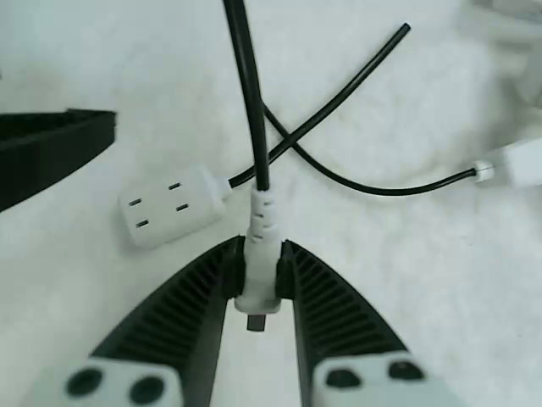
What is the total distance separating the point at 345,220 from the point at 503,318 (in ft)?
0.271

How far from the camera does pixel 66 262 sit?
20.6 centimetres

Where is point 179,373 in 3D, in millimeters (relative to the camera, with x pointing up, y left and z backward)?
(-34, 20, -78)

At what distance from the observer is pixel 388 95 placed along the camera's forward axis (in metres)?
0.204

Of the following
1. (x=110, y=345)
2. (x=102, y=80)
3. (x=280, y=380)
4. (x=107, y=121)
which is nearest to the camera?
(x=110, y=345)

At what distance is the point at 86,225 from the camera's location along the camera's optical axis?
0.209 metres

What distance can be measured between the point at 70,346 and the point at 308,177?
0.149m

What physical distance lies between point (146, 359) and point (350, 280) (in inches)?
4.78

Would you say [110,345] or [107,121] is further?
[107,121]

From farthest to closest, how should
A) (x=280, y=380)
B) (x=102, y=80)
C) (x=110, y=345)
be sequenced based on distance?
(x=102, y=80) → (x=280, y=380) → (x=110, y=345)

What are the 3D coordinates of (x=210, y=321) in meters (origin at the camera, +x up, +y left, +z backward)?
(-0.031, 0.018, -0.102)

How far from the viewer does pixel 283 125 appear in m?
0.208

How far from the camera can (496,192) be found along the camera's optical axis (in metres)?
0.185

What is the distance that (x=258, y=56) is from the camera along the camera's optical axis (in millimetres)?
220

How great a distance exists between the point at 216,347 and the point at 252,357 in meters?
0.079

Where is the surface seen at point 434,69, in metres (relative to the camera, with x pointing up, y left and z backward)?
(0.072, -0.083, -0.204)

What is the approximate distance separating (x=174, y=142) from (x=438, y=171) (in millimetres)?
141

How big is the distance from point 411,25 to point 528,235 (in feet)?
0.413

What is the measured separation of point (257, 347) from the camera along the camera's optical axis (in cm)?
18.3

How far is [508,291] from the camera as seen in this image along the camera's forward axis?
0.175 m

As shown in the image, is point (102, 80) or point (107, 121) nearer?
point (107, 121)

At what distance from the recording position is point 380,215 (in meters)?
0.190

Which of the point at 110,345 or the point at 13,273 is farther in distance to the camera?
the point at 13,273
